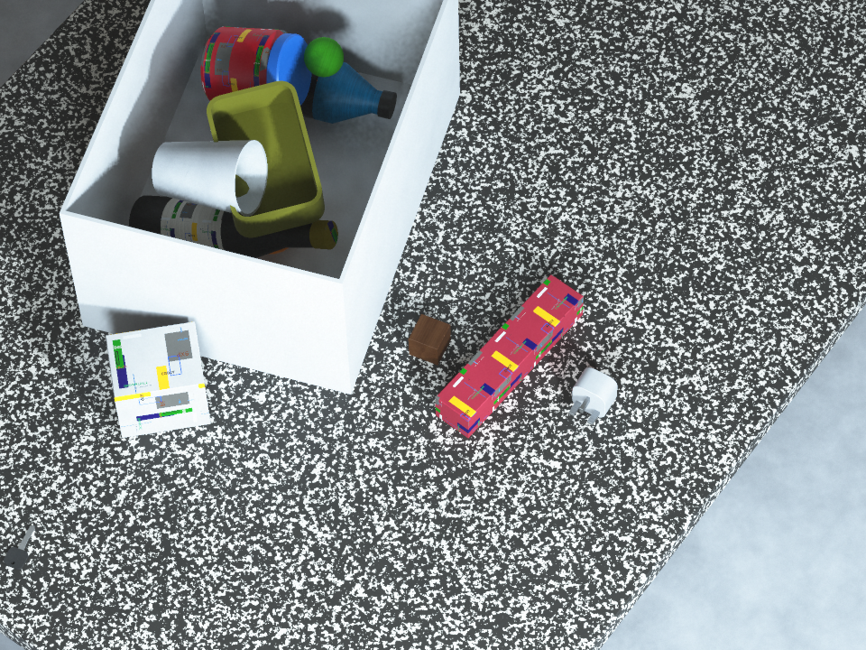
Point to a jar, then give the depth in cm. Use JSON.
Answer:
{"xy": [253, 60], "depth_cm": 349.0}

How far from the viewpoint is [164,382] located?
3.37 meters

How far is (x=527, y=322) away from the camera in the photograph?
3.45 metres

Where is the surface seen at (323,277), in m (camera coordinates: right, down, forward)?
(-0.109, -0.047, 3.273)

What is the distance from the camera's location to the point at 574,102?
143.49 inches

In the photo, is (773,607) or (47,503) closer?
(47,503)

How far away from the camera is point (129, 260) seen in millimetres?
3357

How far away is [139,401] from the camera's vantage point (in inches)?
132.94

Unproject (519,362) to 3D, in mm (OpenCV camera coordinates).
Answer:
(90, 39, 3428)

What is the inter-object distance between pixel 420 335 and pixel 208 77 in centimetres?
36.2

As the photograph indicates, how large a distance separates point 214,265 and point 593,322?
0.43 m

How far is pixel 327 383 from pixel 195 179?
261mm

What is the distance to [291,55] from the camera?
350.7 centimetres

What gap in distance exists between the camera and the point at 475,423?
342.0cm

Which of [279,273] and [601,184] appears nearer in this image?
[279,273]

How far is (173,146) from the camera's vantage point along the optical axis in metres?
3.40

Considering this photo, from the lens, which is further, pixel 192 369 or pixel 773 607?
pixel 773 607

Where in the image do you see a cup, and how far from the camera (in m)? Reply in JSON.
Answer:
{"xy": [212, 173], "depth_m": 3.364}

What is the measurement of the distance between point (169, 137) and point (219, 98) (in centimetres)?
23.4
